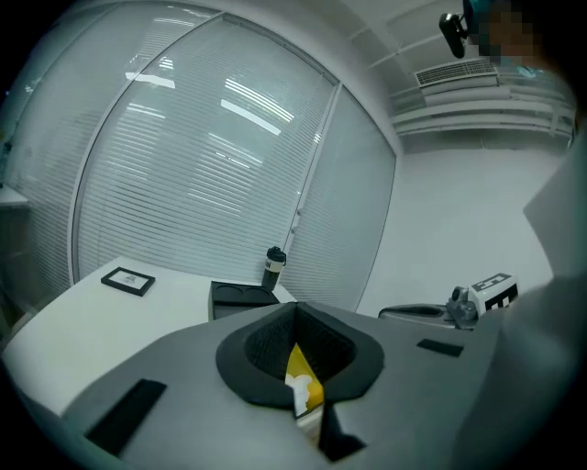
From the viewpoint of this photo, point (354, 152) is 92.9 cm away.
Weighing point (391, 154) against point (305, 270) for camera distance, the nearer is point (305, 270).
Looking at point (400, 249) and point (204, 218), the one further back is point (400, 249).
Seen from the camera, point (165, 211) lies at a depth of 42.7 cm.
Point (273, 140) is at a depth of 60.9 cm.
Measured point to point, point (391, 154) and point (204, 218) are 187.7 cm apart.
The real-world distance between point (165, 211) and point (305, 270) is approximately 78.4 cm.
